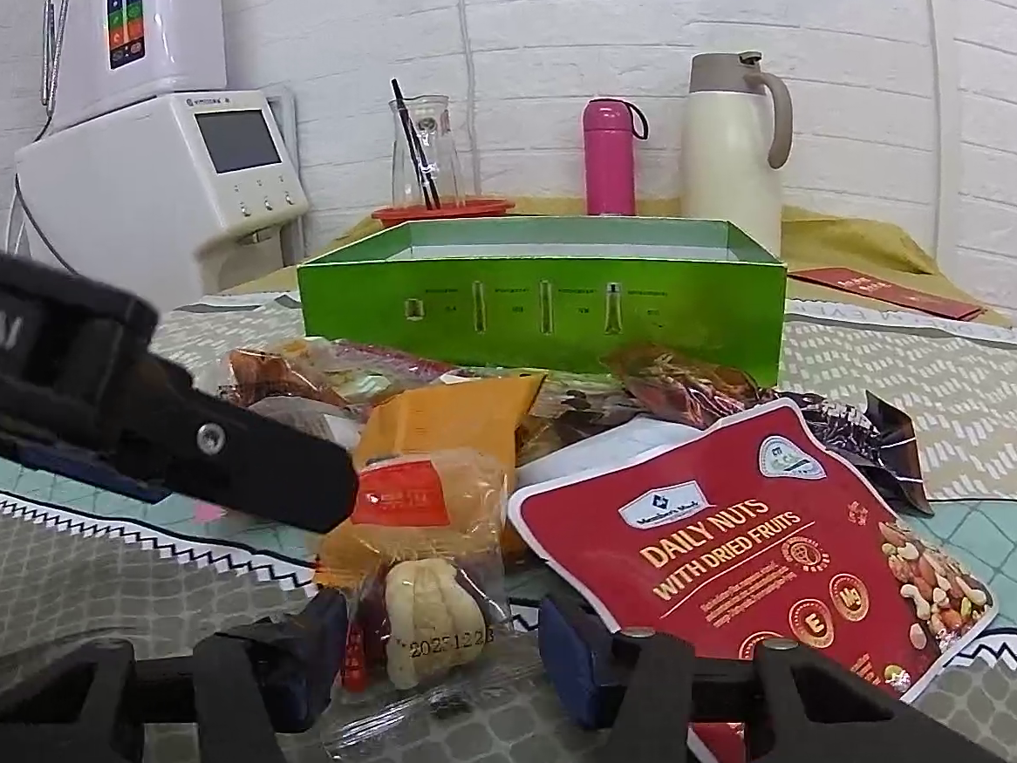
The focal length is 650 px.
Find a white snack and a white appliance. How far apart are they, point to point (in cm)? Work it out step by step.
White snack: at (432, 619), depth ≈ 14.9 cm
White appliance: at (166, 157), depth ≈ 76.0 cm
Offset across the image ≈ 57.0 cm
Depth offset = 76.0 - 14.9 = 61.1 cm
Distance = sqrt(offset across the image^2 + depth offset^2) = sqrt(57.0^2 + 61.1^2) = 83.6 cm
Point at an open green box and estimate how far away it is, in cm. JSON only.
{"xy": [545, 305], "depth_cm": 34.0}
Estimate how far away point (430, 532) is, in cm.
16.6
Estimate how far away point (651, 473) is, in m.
0.196
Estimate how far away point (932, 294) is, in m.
0.541
